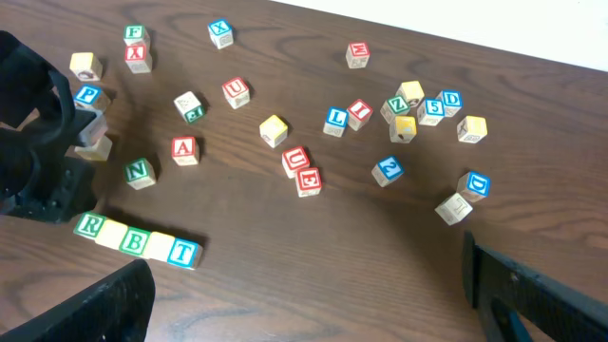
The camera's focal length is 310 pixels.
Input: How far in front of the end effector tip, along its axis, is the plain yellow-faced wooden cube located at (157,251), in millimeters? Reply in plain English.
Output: The remaining forward travel before the fingers are even with the plain yellow-faced wooden cube located at (157,251) is 223mm.
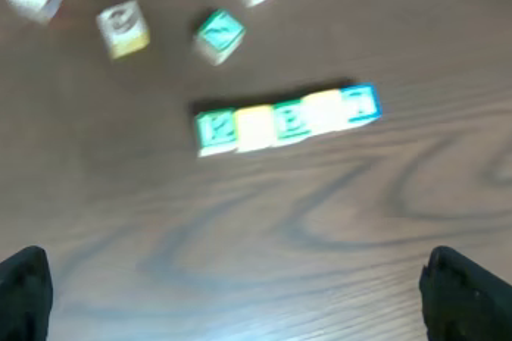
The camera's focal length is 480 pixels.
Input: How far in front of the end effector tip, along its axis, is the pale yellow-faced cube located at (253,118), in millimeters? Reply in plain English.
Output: The remaining forward travel before the fingers are even with the pale yellow-faced cube located at (253,118) is 274mm.
